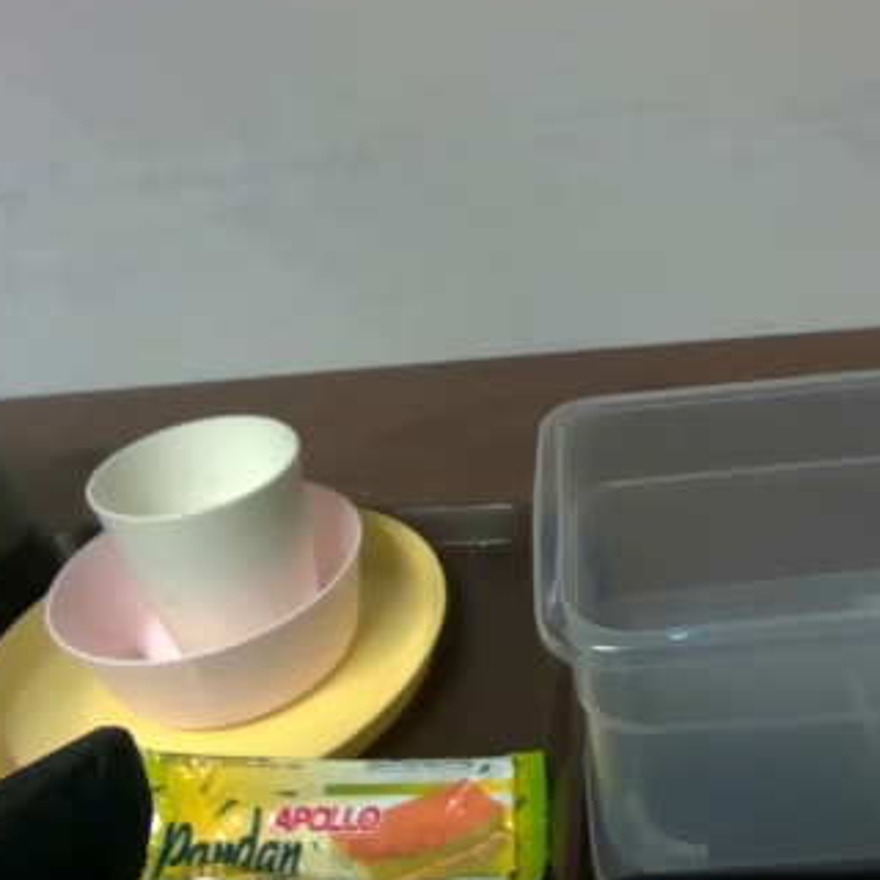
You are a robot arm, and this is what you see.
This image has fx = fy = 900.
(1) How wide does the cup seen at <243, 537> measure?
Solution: roughly 6.9 centimeters
